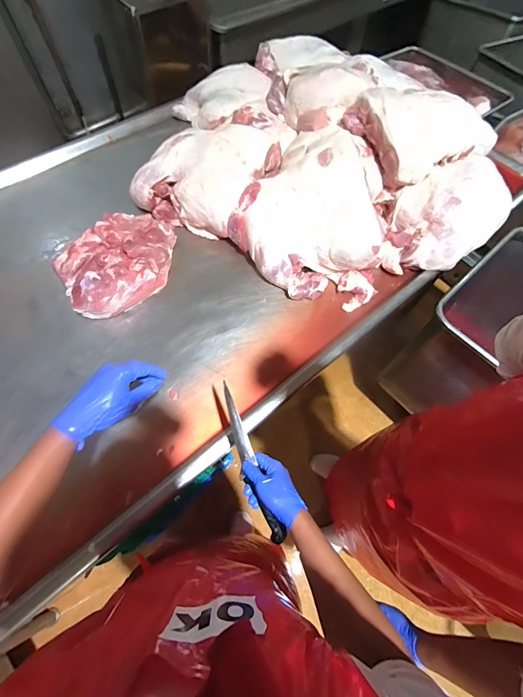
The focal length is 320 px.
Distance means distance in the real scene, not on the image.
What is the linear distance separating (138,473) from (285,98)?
1156 mm

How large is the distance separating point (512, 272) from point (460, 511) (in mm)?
1316

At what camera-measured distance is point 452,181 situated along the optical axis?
85.8cm

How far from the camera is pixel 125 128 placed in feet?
3.825

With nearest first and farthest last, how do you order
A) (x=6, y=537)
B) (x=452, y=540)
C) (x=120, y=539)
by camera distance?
1. (x=6, y=537)
2. (x=452, y=540)
3. (x=120, y=539)

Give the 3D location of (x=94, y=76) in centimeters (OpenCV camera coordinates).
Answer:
(-88.5, -143.8, 170.2)

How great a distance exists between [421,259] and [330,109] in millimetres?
530

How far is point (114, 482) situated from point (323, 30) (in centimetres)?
257.7

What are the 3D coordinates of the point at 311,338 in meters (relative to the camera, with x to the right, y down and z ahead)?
(0.129, -0.027, 0.826)

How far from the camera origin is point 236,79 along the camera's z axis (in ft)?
3.839

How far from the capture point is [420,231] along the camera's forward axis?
0.879 metres

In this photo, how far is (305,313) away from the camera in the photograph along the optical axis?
862 millimetres

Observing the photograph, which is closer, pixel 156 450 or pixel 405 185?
pixel 156 450

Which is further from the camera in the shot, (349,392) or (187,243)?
(349,392)

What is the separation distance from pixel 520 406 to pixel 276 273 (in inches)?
23.68

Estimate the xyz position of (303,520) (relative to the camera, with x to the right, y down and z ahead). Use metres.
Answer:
(0.067, 0.273, 0.511)

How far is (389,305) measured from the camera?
85.2 centimetres

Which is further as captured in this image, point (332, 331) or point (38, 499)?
point (332, 331)

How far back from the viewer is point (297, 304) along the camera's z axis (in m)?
0.871

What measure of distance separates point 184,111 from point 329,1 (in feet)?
4.689

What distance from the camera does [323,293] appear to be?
888 millimetres

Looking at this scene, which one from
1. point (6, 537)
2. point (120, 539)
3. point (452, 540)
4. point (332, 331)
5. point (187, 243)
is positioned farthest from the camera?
point (187, 243)

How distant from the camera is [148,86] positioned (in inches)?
59.12
